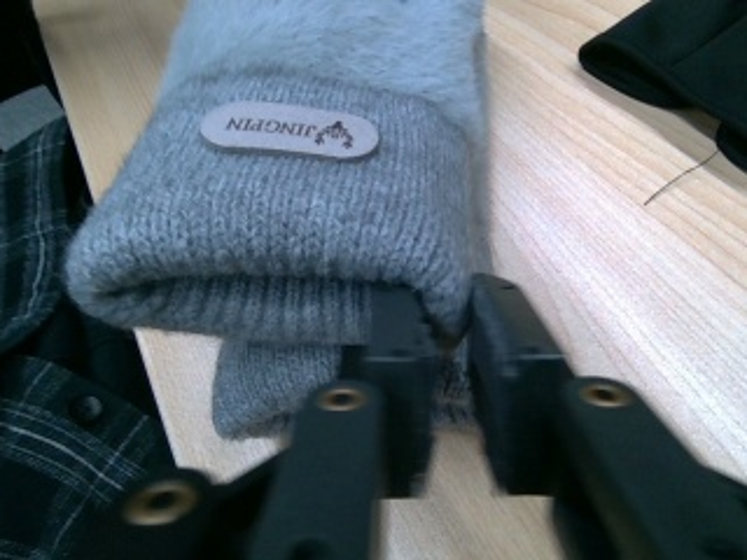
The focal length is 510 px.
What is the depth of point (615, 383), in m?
0.07
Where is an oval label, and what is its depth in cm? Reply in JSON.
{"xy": [248, 124], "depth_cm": 9.6}
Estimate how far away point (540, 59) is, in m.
0.22
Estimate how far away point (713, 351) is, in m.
0.15
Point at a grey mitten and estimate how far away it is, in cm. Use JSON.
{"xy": [241, 236], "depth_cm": 8.5}
